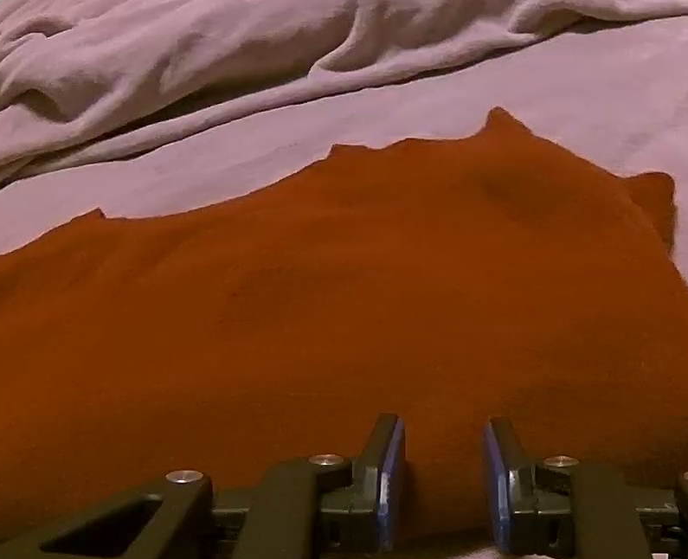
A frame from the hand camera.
So which is further, point (676, 410) or point (533, 217)? Reply in plain English. Answer: From the camera's viewpoint, the farther of point (676, 410) and point (533, 217) is point (533, 217).
Find the distance between point (514, 223) and the camera. Reply in plain English. Answer: The depth at point (514, 223) is 25.1cm.
Which has the lower depth value, point (440, 16) or point (433, 164)? Reply in plain English. Answer: Of point (440, 16) and point (433, 164), the lower depth value goes to point (433, 164).
Let me know how far beyond point (330, 118) point (85, 101) sits along the viewing direction. Reply in plain English. Answer: With point (330, 118) set to zero depth, point (85, 101) sits at 10.9cm.
Say how far point (514, 223) is from point (533, 217). Reply in plain English. Answer: As the crow flies, point (514, 223) to point (533, 217) is 0.9cm.
